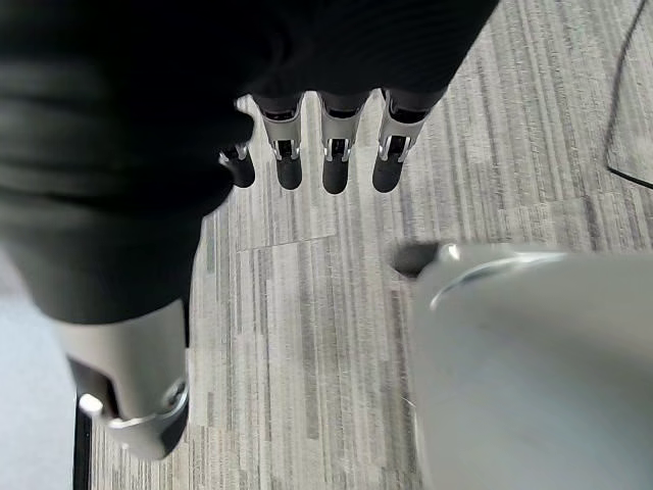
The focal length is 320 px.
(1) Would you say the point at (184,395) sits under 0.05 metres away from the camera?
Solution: no
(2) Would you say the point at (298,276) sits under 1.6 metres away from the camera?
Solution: yes
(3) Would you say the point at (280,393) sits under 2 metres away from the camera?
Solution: yes
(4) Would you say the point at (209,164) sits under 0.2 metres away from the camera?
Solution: yes
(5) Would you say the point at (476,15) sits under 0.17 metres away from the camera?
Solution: yes
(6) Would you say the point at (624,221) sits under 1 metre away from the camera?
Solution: yes
